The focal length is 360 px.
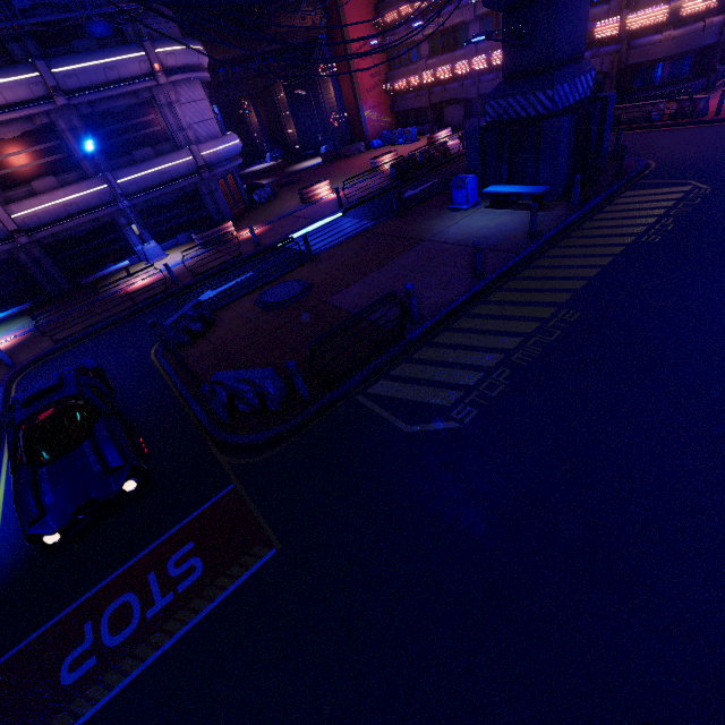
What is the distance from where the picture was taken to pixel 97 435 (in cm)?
710

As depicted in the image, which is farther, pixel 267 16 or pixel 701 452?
pixel 267 16

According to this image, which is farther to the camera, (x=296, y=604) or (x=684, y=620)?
(x=296, y=604)

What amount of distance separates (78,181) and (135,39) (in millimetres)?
7655

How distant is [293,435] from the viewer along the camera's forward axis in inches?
301

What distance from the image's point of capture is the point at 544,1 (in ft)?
38.2

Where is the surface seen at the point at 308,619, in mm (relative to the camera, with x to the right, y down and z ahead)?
(-724, 3453, 4879)

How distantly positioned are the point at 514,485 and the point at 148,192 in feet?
78.0

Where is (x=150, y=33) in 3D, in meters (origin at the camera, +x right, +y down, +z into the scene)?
(-10.99, -17.02, 18.75)

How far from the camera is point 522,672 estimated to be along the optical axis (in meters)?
3.97

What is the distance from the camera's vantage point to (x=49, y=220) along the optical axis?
59.7 feet

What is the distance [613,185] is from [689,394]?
1118 cm

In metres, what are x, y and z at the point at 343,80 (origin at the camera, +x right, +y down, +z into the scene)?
(-1.72, -25.87, 33.31)

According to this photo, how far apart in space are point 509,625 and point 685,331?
6.78 meters

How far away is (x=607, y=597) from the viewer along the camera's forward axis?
14.1 feet

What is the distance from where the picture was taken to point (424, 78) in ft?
101

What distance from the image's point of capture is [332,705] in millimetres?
4133

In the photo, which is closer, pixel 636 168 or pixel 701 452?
pixel 701 452

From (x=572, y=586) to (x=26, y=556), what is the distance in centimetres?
927

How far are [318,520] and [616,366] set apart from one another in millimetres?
6278

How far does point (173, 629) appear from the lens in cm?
519

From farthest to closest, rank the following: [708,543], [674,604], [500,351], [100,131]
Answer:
[100,131], [500,351], [708,543], [674,604]

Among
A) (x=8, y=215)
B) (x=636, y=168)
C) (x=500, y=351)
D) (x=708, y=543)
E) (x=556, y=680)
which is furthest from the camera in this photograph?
(x=8, y=215)
